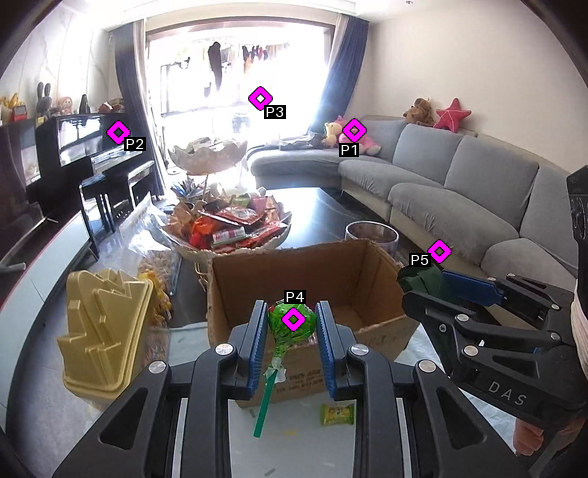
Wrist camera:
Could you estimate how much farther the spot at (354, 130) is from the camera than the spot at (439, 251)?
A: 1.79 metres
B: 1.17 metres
B
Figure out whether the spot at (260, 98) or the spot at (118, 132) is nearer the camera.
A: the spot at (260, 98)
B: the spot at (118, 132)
B
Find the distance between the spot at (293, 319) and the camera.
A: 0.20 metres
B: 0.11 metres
B
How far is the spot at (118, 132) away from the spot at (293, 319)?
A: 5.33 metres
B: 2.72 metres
B
